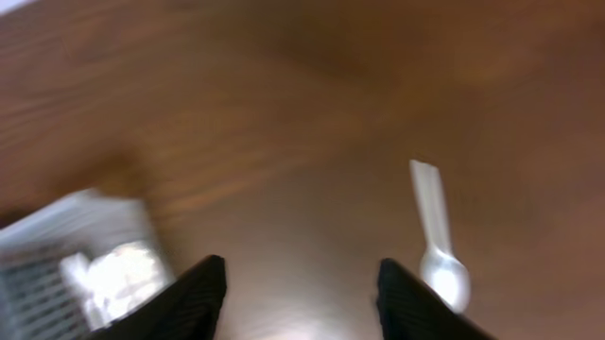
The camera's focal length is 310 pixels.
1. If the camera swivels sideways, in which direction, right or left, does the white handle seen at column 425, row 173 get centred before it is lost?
right
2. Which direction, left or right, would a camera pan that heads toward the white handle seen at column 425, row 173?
right
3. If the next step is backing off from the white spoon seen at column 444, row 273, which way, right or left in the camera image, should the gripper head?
left
